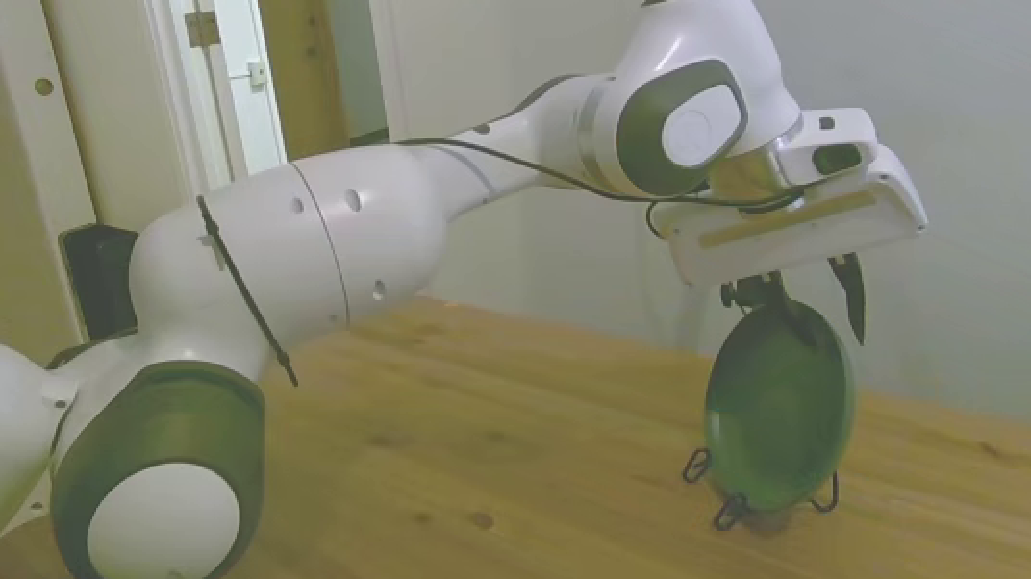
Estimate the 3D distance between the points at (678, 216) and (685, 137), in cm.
14.4
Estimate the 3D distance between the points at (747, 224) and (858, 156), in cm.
10.5
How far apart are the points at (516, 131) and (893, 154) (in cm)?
28.4
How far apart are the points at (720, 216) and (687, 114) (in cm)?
14.9
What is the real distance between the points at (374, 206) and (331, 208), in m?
0.025
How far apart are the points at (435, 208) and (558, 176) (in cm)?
16.6
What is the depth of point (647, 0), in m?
0.563
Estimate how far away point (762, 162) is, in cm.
57.0
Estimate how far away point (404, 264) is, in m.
0.450
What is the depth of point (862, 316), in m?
0.636
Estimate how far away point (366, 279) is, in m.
0.439
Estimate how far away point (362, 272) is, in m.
0.436
